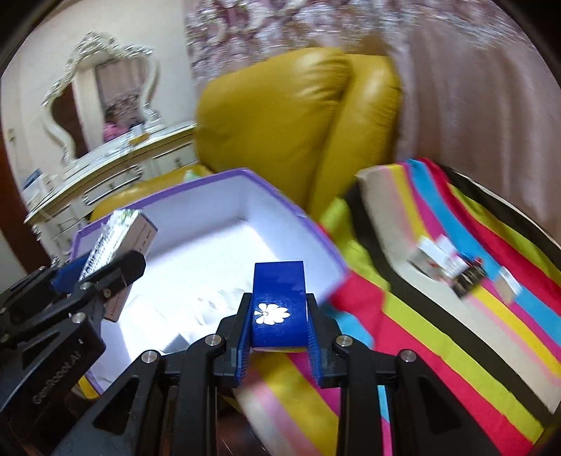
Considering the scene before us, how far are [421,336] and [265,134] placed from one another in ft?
1.478

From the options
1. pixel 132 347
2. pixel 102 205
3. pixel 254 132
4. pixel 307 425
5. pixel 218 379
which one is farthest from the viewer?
pixel 102 205

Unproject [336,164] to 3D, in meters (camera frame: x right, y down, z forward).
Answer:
(0.104, -0.137, 0.358)

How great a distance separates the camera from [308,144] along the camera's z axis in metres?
0.361

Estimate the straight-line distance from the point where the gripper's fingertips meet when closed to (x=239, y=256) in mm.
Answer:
233

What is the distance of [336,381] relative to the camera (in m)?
0.062

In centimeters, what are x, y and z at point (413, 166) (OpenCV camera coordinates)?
(27.6, -15.2, 35.8)

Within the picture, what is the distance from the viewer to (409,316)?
0.892ft

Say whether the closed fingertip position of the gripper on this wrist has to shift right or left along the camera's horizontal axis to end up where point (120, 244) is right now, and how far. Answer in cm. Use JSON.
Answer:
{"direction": "left", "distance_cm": 9.9}

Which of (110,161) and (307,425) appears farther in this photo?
(110,161)

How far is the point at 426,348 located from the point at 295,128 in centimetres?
42.1

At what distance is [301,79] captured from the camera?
32.2 centimetres

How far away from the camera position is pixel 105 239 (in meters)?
0.109

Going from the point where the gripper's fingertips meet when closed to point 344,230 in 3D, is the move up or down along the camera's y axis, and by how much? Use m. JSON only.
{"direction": "up", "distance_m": 0.052}

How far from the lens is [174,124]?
1.029 m

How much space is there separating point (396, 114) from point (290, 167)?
0.762 ft

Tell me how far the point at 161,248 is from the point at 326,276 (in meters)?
0.271

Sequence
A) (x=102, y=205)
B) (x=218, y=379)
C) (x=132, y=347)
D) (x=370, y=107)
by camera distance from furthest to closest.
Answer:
(x=102, y=205)
(x=370, y=107)
(x=132, y=347)
(x=218, y=379)

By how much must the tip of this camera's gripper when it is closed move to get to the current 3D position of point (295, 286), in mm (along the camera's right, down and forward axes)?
(8, -13, -18)

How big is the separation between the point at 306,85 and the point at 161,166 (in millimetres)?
790

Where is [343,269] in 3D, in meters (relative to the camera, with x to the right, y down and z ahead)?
(0.072, 0.031, 0.230)

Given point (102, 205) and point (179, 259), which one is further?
point (102, 205)

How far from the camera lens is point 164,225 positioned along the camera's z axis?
0.311 m

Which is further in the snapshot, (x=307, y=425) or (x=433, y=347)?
(x=433, y=347)

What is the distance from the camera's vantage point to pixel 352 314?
0.907 ft

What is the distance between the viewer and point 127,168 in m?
0.738

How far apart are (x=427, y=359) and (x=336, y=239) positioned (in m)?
0.229
